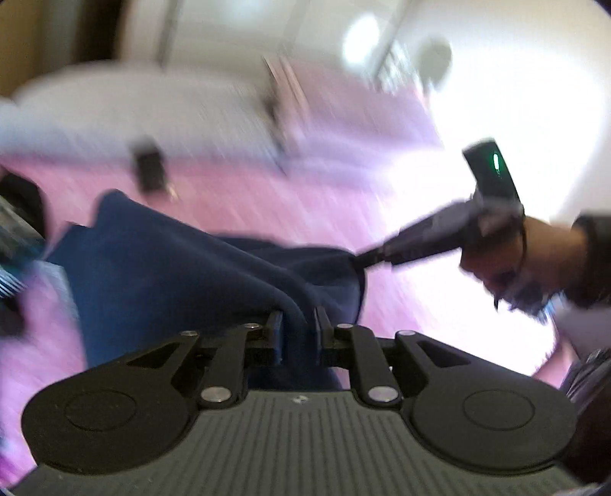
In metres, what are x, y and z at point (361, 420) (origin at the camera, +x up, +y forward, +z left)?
(-0.036, 0.053, -0.013)

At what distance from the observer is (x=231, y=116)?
749 millimetres

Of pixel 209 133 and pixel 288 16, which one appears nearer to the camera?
pixel 209 133

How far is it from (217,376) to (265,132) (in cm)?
83.4

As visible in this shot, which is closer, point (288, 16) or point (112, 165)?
point (112, 165)

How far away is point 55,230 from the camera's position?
0.46 metres

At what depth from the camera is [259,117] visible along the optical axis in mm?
795

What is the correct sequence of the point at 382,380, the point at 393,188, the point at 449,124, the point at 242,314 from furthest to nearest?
the point at 449,124
the point at 393,188
the point at 242,314
the point at 382,380

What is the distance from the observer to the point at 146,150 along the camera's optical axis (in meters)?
0.64

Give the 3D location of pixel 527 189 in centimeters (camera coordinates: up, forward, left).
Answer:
(29.6, 103.1, -108.8)

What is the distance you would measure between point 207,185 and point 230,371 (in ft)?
2.14

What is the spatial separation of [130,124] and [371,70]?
1.79m

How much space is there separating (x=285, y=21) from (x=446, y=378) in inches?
87.55

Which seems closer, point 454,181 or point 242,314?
point 242,314

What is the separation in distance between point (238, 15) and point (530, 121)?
191.6 cm

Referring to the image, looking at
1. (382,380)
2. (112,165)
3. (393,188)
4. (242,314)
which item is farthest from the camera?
(393,188)

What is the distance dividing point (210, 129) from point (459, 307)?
0.83 metres

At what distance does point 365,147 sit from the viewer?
918 millimetres

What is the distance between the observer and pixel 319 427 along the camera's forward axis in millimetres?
51

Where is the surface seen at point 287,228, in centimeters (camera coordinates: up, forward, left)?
(5.1, 64.7, 3.0)

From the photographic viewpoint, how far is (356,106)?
2.759ft

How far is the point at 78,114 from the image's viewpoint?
563 mm

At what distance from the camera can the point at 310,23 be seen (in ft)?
5.18
